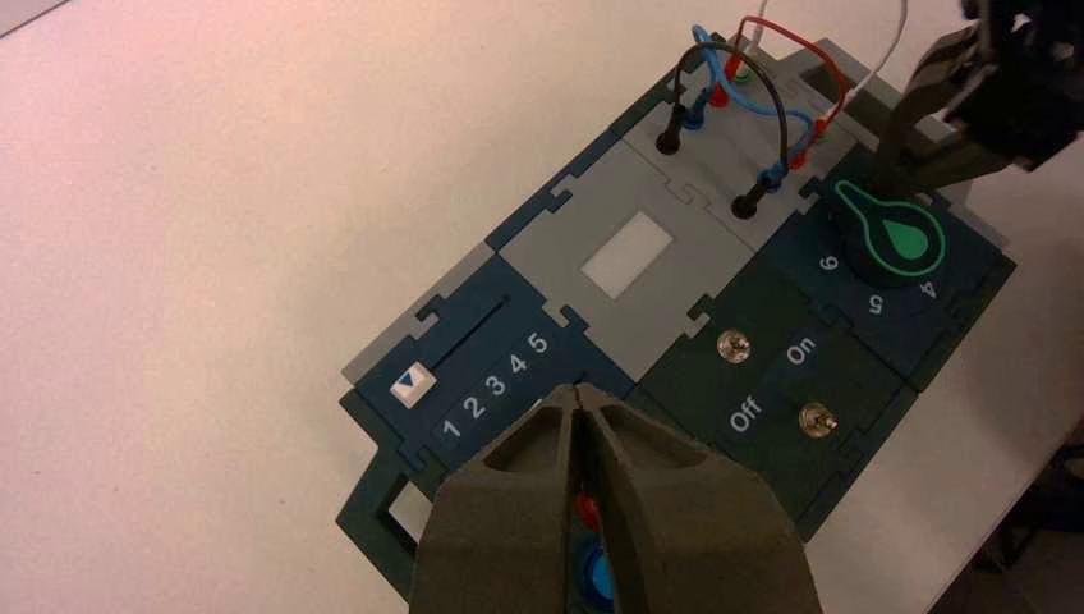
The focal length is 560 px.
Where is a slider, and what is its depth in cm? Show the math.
Location: (413, 384)
Edge pixels: (398, 399), (427, 370)
Size in the image = sqrt((427 - 398)^2 + (399 - 370)^2) = 41 px
Physical size: about 2.0 cm
Distance from the camera = focal length * physical size / size in the image = 560 * 2.0 / 41 = 27.3 cm
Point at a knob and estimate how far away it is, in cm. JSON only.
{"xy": [901, 239], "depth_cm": 28.5}
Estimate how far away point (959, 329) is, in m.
0.29
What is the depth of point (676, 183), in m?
0.31
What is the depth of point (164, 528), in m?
0.34
